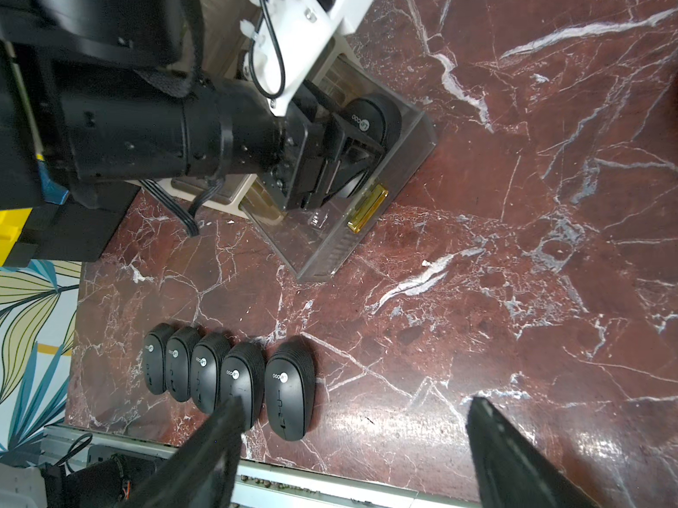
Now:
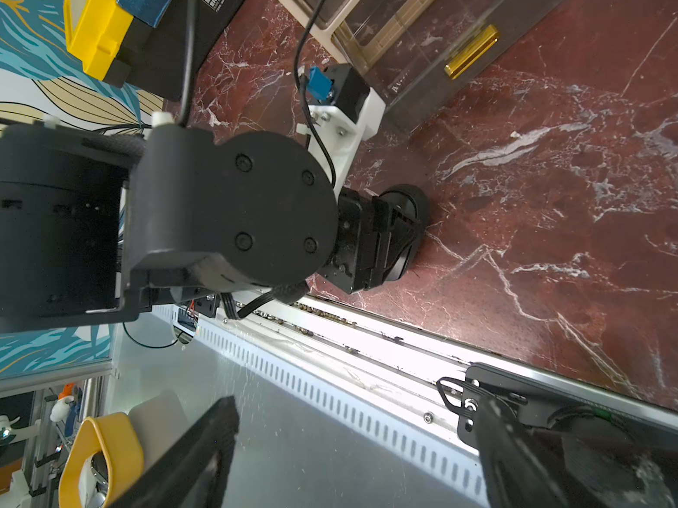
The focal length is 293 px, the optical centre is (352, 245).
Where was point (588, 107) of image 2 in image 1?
[478, 233]
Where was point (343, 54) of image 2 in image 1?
[252, 216]
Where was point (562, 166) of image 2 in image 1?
[473, 289]
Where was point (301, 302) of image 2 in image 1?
[255, 476]
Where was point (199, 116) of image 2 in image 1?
[122, 273]
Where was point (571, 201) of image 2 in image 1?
[491, 321]
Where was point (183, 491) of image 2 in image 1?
on the gripper
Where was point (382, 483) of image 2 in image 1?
out of view
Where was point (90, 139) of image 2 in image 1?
moved
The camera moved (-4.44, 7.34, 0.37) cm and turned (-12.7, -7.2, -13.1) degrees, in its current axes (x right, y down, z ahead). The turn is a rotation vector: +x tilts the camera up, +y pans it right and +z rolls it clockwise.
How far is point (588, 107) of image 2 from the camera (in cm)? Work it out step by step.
In image 1: (478, 233)
Lens distortion: small, but non-square pixels can throw off triangulation
Depth ≈ 25.5 cm
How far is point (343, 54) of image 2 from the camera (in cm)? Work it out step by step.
In image 1: (252, 216)
Lens distortion: small, but non-square pixels can throw off triangulation
Depth ≈ 33.8 cm
